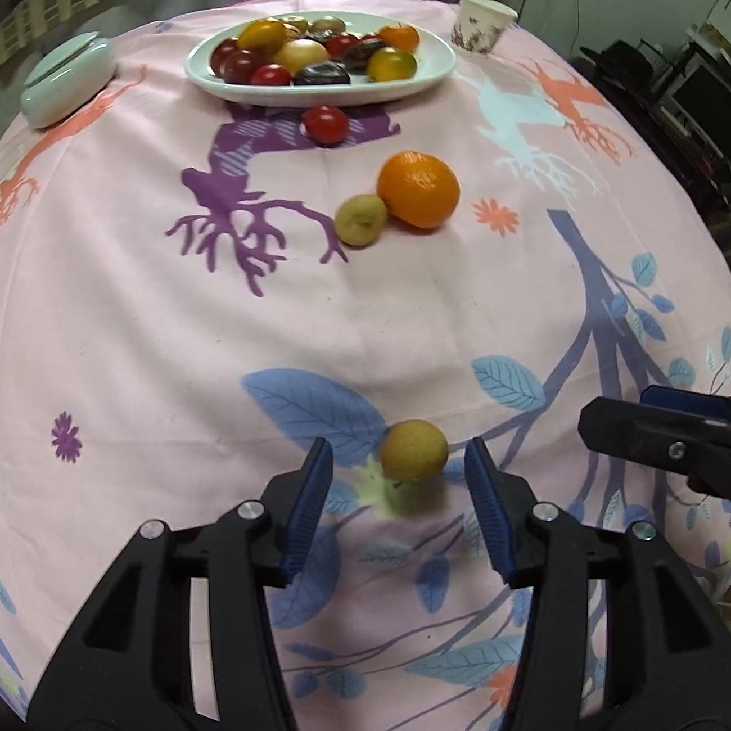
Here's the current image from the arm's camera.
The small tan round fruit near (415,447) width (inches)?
1.1 inches
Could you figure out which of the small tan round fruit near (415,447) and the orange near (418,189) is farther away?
The orange
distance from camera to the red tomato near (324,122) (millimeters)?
185 millimeters
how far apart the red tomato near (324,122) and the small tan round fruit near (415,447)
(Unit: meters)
0.203 meters
